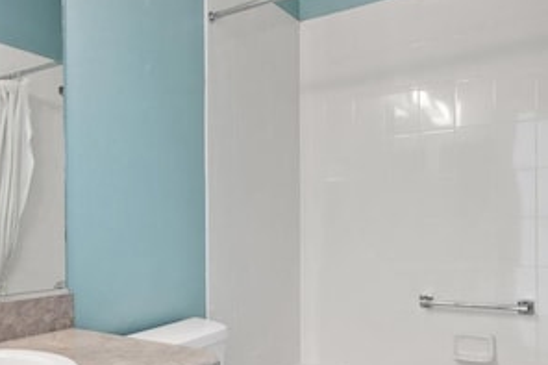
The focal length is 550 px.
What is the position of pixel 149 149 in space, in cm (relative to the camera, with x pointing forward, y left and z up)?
(183, 43, 11)

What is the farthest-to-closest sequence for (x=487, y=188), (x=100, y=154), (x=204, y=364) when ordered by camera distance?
(x=487, y=188) > (x=100, y=154) > (x=204, y=364)

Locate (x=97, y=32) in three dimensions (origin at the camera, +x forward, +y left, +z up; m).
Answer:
(1.64, 0.54, 0.45)

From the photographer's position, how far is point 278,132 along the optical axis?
2641 mm

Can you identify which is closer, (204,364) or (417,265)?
(204,364)

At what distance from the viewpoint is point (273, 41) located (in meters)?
2.63

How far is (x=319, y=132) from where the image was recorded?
2804 mm

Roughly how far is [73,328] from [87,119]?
0.62 meters

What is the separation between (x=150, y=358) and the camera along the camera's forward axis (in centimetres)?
112

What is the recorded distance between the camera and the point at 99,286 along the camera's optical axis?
5.23 feet

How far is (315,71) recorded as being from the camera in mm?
2840

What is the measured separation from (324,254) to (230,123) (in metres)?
0.86

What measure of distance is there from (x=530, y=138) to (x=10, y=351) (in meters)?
2.11

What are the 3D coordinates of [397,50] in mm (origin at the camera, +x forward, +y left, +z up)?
(2659, -529, 579)

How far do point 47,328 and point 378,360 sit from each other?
1.67 meters

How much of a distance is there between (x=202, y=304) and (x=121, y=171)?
647mm

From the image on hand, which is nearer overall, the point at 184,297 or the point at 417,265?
the point at 184,297

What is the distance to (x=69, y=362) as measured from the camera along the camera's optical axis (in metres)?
1.01

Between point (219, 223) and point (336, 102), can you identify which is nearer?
point (219, 223)

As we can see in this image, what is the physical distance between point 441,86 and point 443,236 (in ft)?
2.13

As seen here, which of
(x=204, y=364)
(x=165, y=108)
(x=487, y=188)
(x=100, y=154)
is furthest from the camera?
(x=487, y=188)

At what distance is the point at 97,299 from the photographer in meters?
1.58

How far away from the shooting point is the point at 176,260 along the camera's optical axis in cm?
193
